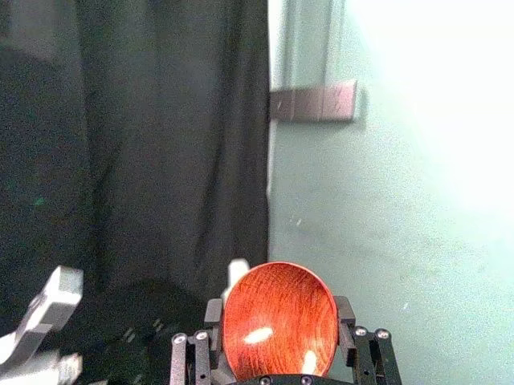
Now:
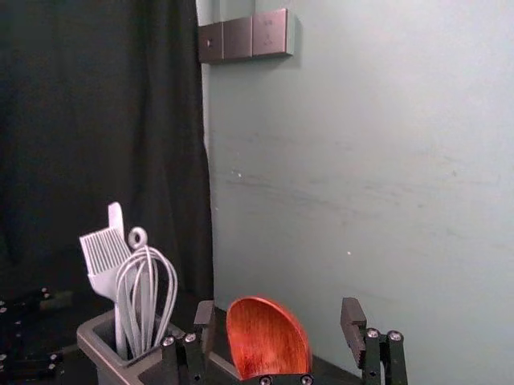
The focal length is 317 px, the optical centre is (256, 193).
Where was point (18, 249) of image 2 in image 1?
[105, 278]
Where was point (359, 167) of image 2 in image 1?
[419, 225]
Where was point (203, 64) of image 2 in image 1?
[272, 122]
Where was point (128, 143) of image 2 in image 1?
[203, 189]
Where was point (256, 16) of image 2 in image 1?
[326, 87]
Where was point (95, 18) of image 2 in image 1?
[189, 85]
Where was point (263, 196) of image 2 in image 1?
[321, 245]
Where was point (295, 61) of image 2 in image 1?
[359, 126]
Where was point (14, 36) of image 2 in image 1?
[128, 102]
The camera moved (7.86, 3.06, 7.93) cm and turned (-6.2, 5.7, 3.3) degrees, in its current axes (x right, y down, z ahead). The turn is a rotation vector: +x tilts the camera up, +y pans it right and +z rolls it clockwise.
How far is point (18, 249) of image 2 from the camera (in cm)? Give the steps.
Same point in image 1: (105, 278)
Lens distortion: small
Without the rotation = (105, 278) rotated by (6.2, -5.7, -3.3) degrees = (73, 255)
Parallax in x = 73 - 18 = 55 px
Pixels from centre = 73 - 256 = -183 px
Depth = (focal length * move right - pixels from centre * move ahead) / parallax = (317 * 7.86 - (-183) * 7.93) / 55 = (2491.62 - (-1451.19)) / 55 = 3942.81 / 55 = 71.7 cm
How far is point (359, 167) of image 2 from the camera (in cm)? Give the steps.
Same point in image 1: (419, 225)
Lens distortion: small
Without the rotation = (419, 225) rotated by (6.2, -5.7, -3.3) degrees = (381, 182)
Parallax in x = 381 - 359 = 22 px
Pixels from centre = 381 - 256 = 125 px
Depth = (focal length * move right - pixels from centre * move ahead) / parallax = (317 * 7.86 - 125 * 7.93) / 22 = (2491.62 - 991.25) / 22 = 1500.37 / 22 = 68.2 cm
